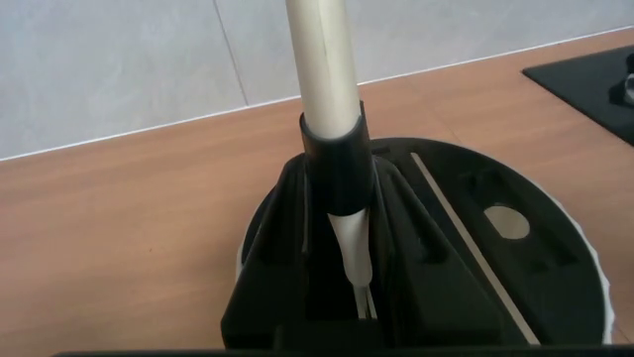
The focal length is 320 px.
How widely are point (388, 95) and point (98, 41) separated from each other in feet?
1.630

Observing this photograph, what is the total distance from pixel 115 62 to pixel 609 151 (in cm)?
77.2

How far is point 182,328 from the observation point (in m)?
0.318

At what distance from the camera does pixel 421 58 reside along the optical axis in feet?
2.041

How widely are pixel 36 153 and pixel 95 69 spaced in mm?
201

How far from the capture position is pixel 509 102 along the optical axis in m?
0.541

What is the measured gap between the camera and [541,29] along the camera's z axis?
62.4cm

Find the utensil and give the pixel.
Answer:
(322, 68)

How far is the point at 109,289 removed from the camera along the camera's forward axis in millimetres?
359

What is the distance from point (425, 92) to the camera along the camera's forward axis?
0.592 metres

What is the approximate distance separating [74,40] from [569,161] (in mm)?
760

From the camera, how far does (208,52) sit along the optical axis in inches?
21.56

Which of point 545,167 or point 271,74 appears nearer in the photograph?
point 545,167

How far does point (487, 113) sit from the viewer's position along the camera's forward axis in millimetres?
525

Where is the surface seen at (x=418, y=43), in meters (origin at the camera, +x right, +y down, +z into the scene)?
(0.194, -0.258, 0.598)

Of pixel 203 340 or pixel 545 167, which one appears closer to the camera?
pixel 203 340

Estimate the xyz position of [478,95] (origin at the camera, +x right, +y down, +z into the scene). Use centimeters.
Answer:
(29.1, -15.1, 56.6)
